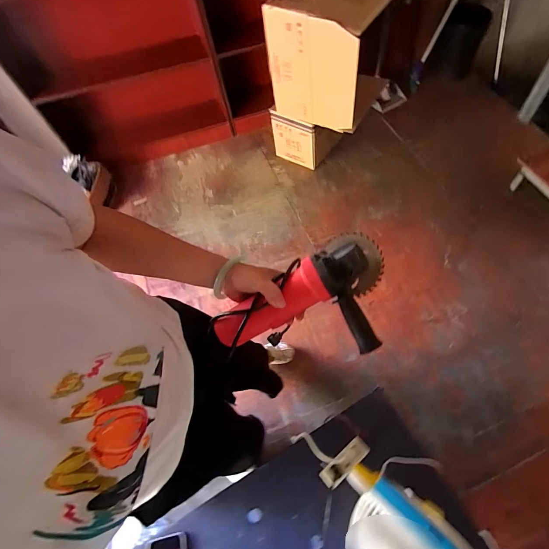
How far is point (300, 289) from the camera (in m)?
0.406
